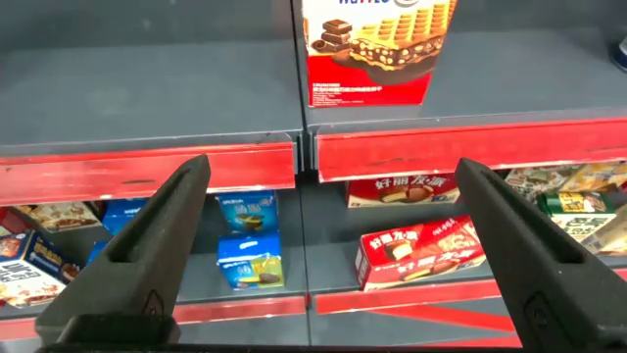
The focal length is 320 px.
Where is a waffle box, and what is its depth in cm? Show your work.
Location: (373, 38)
Edges: (307, 53), (439, 53)
Size in pixels = 439 − 307 = 132 px
Real size ≈ 9.3 cm
Depth = focal length × real size ÷ size in pixels = 320 × 9.3 ÷ 132 = 22.5 cm
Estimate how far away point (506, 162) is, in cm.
26.8
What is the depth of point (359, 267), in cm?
56.2
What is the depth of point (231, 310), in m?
0.57
